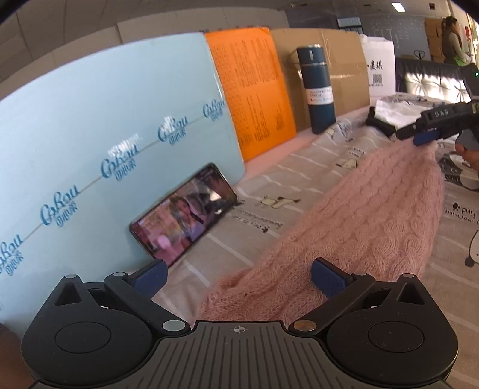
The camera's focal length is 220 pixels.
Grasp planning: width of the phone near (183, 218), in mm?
71 millimetres
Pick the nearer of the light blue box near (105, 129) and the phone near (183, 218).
The light blue box
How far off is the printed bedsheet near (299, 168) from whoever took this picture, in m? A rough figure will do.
0.38 metres
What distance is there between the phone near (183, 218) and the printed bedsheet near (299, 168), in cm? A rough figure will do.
22 centimetres
